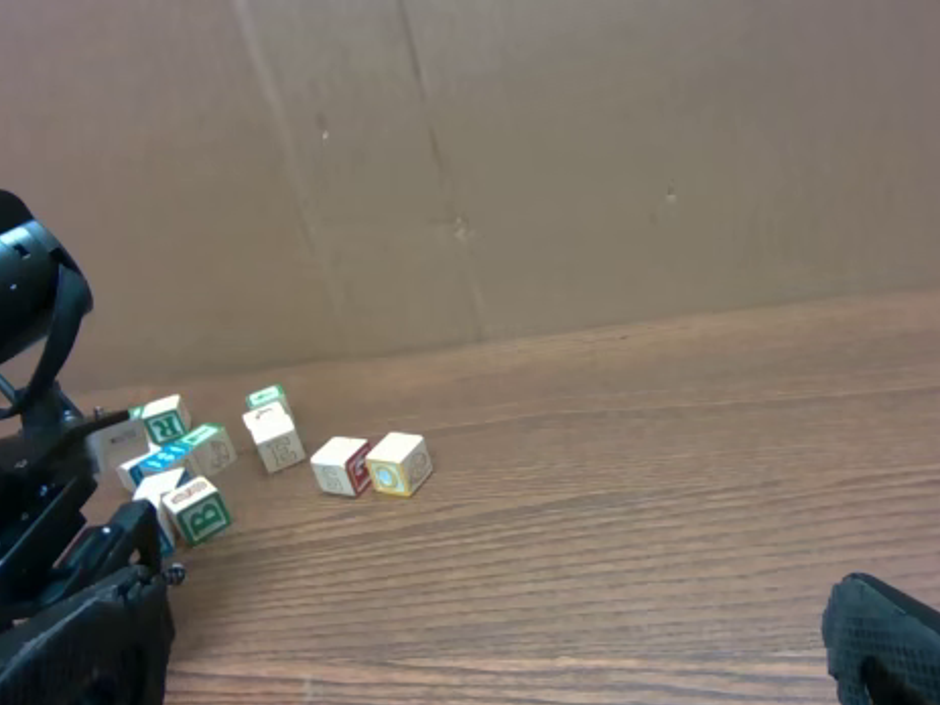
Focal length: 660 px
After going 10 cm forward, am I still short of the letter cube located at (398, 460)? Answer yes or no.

yes

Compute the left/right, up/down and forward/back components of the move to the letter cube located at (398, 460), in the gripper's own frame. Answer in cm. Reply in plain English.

The fingertips will meet the letter cube located at (398, 460) after a gripper-frame move of 7.6 cm to the left, 16.6 cm down and 29.4 cm forward.

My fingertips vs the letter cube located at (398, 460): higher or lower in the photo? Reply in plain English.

In the photo, the fingertips appear lower than the letter cube located at (398, 460).

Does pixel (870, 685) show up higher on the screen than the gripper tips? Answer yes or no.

No.

